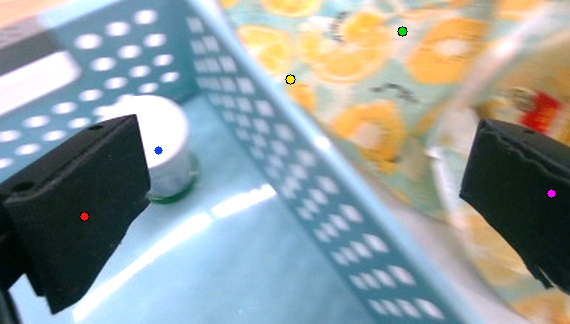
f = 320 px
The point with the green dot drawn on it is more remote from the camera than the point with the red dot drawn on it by 5.0 in.
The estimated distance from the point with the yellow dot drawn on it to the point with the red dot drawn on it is 6.7 in.
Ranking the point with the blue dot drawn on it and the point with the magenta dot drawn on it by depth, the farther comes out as the point with the blue dot drawn on it.
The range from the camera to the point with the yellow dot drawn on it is 8.5 in.
